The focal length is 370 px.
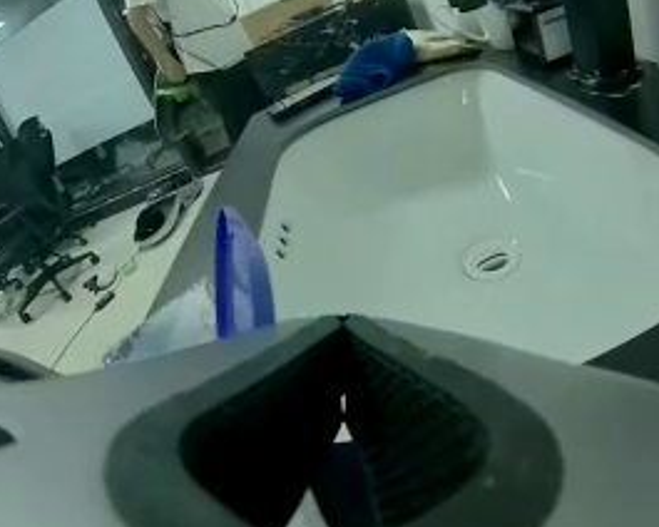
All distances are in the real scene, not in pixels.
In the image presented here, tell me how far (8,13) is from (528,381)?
148.65 inches

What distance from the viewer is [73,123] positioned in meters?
2.688

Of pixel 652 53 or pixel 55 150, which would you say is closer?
pixel 652 53

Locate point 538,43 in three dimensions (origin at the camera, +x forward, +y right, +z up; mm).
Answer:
(306, 219, 213)

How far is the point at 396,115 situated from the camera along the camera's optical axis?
1.541ft

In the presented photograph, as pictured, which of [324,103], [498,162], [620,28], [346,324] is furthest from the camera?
[324,103]

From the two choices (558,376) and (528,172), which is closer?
(558,376)

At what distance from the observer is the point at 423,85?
464mm

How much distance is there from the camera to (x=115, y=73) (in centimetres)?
241.5

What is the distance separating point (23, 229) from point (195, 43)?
7.450 ft

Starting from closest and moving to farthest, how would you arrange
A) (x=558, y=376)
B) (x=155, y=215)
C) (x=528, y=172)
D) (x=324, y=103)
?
(x=558, y=376) < (x=528, y=172) < (x=324, y=103) < (x=155, y=215)

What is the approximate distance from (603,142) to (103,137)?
3432 millimetres

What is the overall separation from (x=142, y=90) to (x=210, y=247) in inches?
111.99

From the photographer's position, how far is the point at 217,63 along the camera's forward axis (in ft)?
4.297

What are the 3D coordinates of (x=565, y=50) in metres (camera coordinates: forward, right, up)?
(0.290, 0.238, 0.195)

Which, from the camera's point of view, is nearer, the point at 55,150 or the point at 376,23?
the point at 376,23

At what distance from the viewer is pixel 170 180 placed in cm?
278.3

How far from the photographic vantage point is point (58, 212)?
2720 millimetres

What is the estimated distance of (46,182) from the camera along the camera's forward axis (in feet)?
8.626

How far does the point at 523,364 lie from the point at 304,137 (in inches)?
17.50

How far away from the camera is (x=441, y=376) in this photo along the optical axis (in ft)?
0.269

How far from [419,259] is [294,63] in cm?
80.3

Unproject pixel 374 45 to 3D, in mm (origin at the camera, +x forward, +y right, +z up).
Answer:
(476, 65, 310)
